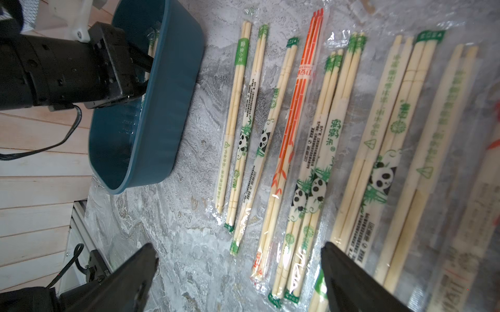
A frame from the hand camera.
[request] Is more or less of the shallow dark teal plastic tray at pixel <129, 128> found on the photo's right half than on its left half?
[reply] less
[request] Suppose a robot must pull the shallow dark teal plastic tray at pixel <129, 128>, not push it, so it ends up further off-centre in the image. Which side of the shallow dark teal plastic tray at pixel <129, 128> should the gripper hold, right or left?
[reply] left
